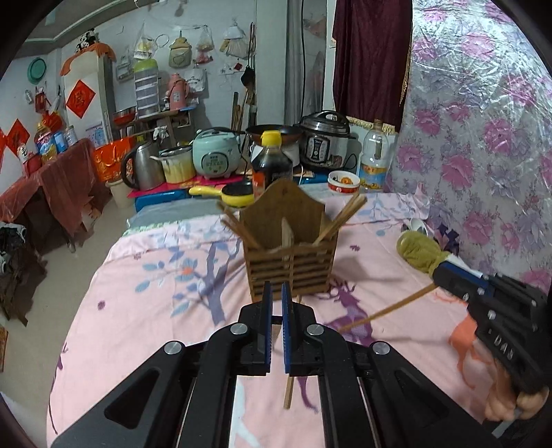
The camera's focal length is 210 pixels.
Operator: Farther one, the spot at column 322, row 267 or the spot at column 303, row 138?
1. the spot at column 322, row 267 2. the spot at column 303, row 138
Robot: 2
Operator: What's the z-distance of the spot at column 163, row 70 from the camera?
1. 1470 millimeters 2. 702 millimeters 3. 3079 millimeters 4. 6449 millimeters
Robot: 1
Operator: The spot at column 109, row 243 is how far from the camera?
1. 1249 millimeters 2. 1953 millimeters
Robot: 1
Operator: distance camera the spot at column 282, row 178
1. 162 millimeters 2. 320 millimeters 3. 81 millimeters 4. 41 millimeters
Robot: 2
